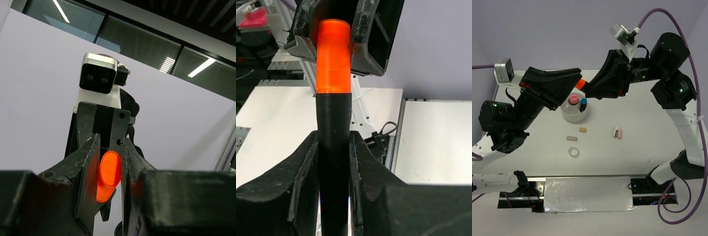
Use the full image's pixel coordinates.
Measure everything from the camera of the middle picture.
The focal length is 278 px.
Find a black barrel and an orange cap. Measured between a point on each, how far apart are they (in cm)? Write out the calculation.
Black barrel: pixel (334, 173), depth ≈ 12.4 cm
Orange cap: pixel (332, 57), depth ≈ 12.3 cm
Difference in the image plane ≈ 5.2 cm
Depth difference = 12.4 − 12.3 = 0.1 cm
Straight-line distance = √(difference in the image plane² + depth difference²) = √(5.2² + 0.1²) = 5.2 cm
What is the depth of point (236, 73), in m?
2.679
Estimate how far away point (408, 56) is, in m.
0.832
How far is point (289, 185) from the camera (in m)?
0.075
